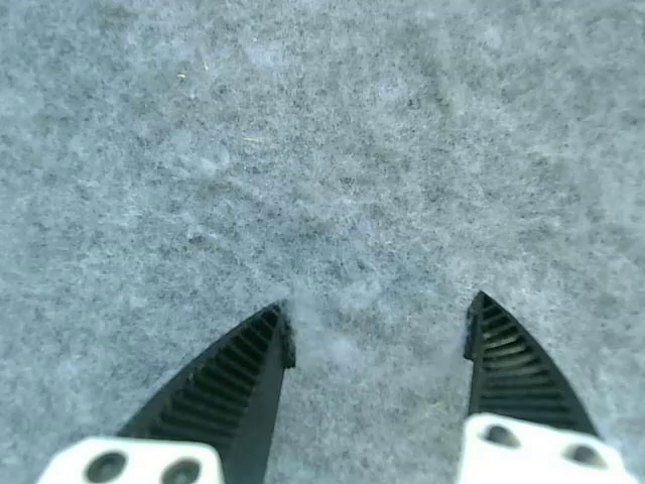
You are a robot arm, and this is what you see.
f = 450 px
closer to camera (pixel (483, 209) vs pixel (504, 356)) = pixel (504, 356)
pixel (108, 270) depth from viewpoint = 132mm
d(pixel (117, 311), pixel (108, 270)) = 12mm
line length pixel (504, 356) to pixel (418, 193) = 51mm
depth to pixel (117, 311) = 131mm
